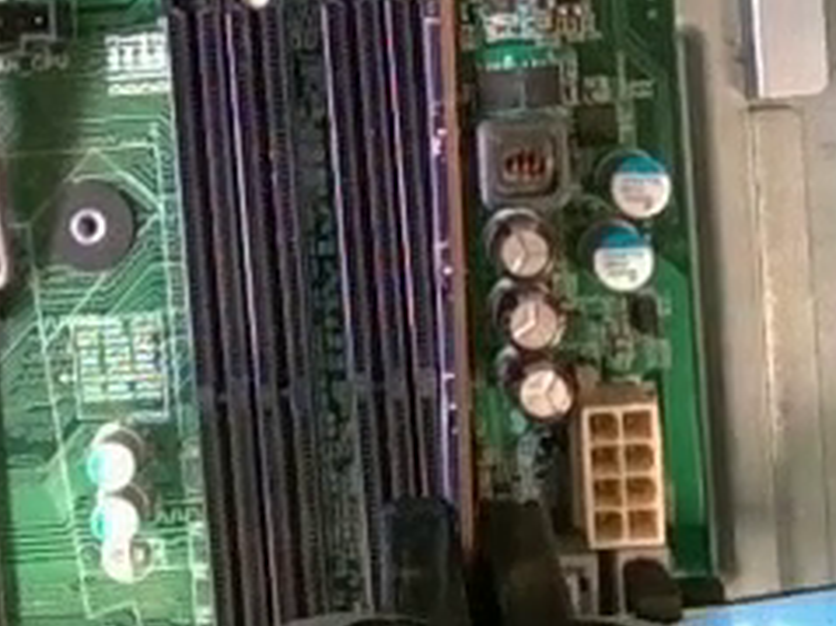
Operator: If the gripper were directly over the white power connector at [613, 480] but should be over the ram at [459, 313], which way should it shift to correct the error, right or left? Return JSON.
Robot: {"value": "left"}
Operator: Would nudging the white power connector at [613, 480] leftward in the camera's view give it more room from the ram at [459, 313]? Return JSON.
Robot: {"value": "no"}
